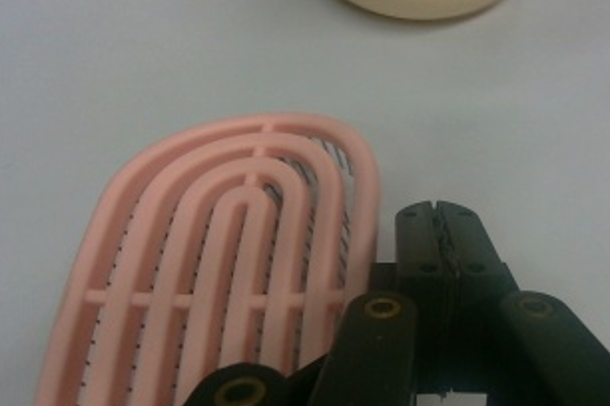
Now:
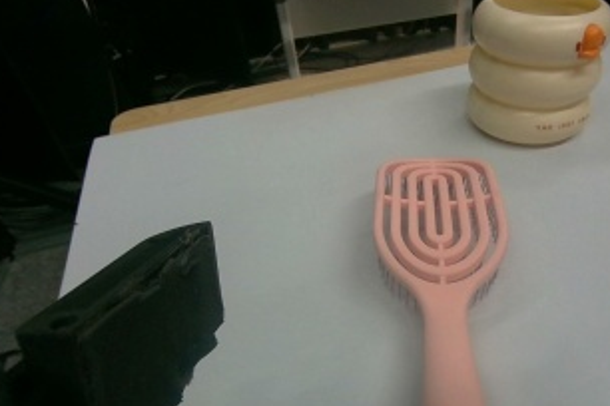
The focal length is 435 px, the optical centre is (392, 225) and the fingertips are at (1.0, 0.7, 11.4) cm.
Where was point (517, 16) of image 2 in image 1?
out of view
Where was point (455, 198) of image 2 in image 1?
[267, 284]
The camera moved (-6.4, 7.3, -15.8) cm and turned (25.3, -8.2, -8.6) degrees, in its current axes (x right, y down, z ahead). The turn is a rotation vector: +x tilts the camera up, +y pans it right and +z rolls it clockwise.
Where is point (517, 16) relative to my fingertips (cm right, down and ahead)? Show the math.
In image 1: out of view, so can't triangulate
Estimated depth ≈ 29.9 cm
Right of the camera = (x - centre x) * depth / focal length = (517 - 392) * 29.9 / 435 = 8.6 cm
Down from the camera = (y - centre y) * depth / focal length = (16 - 225) * 29.9 / 435 = -14.4 cm
Offset = (right, down, depth) - fingertips = (8.6, -14.4, 29.9) - (1.0, 0.7, 11.4) = (7.6, -15.1, 18.5) cm
Between the fingers? no
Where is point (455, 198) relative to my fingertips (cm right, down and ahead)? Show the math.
In image 1: (267, 284)
Lens distortion: small
Corrected for the turn = (267, 284) rotated by (-25.3, 8.2, 8.6) degrees = (294, 482)
Disparity in y = 482 - 198 = 284 px
Pixels from centre = 482 - 225 = 257 px
Depth = (focal length * move down - pixels from centre * move ahead) / disparity = (435 * 7.3 - 257 * (-15.8)) / 284 = (3175.5 - (-4060.6)) / 284 = 7236.1 / 284 = 25.5 cm
Right of the camera = (x - centre x) * depth / focal length = (455 - 392) * 25.5 / 435 = 3.7 cm
Down from the camera = (y - centre y) * depth / focal length = (198 - 225) * 25.5 / 435 = -1.6 cm
Offset = (right, down, depth) - fingertips = (3.7, -1.6, 25.5) - (1.0, 0.7, 11.4) = (2.7, -2.3, 14.1) cm
Between the fingers? no
